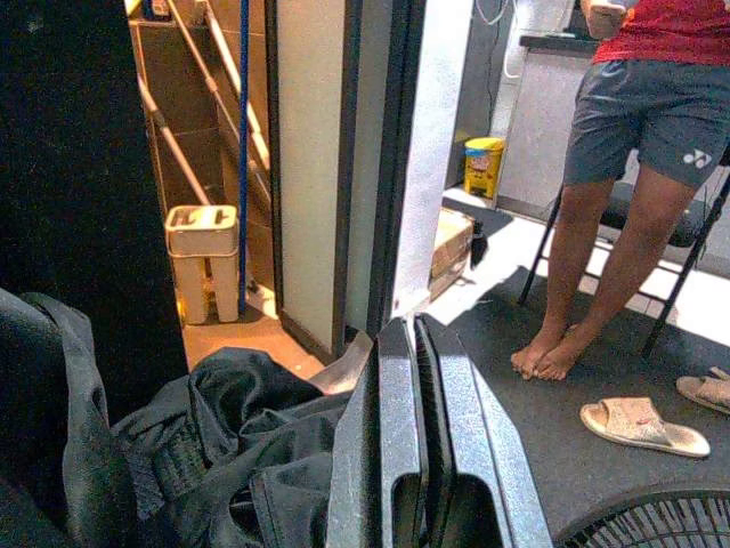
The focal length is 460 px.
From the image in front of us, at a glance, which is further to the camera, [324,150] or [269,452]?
[324,150]

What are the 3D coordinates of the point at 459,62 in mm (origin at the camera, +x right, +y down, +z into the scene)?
(227, -496, 1096)

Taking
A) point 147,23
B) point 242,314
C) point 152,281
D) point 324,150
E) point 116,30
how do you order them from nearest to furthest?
1. point 116,30
2. point 152,281
3. point 324,150
4. point 147,23
5. point 242,314

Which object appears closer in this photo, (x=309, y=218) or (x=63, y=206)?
(x=63, y=206)

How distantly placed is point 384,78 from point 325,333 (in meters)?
0.627

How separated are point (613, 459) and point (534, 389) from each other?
0.237 metres

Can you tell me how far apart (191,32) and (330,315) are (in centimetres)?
87.2

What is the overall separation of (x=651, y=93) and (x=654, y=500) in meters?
0.986

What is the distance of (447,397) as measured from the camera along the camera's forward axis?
7.9 cm

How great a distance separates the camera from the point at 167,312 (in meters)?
0.425

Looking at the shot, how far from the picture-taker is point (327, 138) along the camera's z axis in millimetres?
972

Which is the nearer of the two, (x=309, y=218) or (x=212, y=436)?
(x=212, y=436)

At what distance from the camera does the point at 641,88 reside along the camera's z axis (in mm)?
1023

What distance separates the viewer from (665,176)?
3.347 feet

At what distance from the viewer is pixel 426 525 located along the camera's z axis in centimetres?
7.2

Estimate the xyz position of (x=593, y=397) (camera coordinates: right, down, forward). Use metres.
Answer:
(0.597, 0.332, 1.192)

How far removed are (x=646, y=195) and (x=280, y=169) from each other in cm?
86.9

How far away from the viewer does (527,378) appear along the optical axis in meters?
1.237

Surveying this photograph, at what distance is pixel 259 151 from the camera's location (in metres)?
1.315

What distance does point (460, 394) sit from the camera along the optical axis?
80mm

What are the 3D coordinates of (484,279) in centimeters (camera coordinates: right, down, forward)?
(43.8, 3.3, 167.9)

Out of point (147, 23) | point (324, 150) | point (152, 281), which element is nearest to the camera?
point (152, 281)

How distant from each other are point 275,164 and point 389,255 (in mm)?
363
